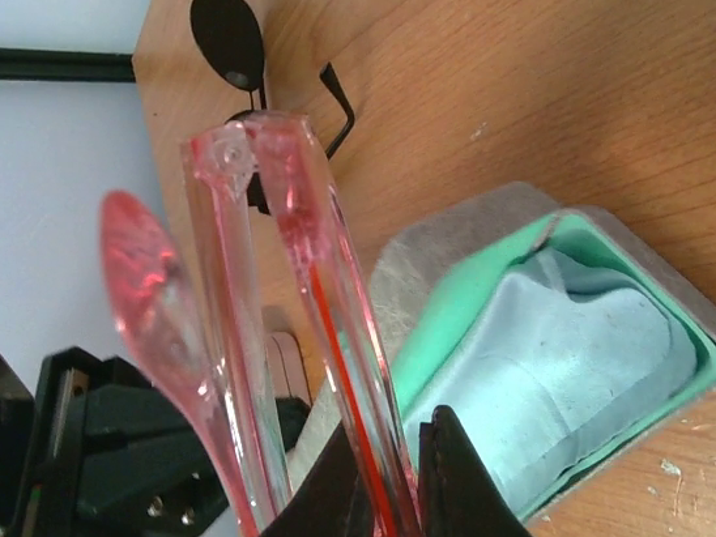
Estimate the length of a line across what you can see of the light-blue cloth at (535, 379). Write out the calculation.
True span ≈ 5.2 cm
Edge pixels: (469, 331), (615, 437)
Span in pixels = √((615 - 469)² + (437 - 331)²) = 180 px
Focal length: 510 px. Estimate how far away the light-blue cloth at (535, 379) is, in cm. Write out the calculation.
Distance = focal length · true span / span in pixels = 510 · 5.2 / 180 = 14.7 cm
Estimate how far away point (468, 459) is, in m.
0.072
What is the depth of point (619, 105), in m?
0.156
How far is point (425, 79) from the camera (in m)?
0.223
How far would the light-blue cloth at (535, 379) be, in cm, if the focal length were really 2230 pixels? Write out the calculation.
Distance = focal length · true span / span in pixels = 2230 · 5.2 / 180 = 64.4 cm
